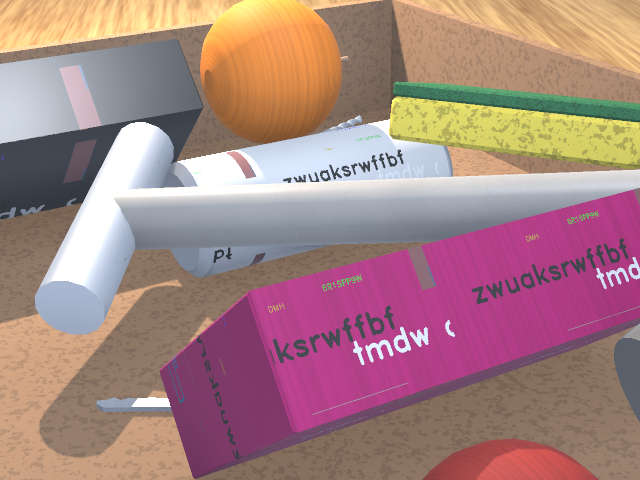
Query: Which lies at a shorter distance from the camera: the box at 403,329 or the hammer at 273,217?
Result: The box.
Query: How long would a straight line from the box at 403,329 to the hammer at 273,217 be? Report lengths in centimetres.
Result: 13.7 centimetres.
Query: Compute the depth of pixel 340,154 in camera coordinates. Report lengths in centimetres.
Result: 49.4 centimetres.
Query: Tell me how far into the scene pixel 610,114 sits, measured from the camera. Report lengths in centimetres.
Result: 42.0 centimetres.
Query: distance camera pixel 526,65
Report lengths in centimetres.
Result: 58.5 centimetres.
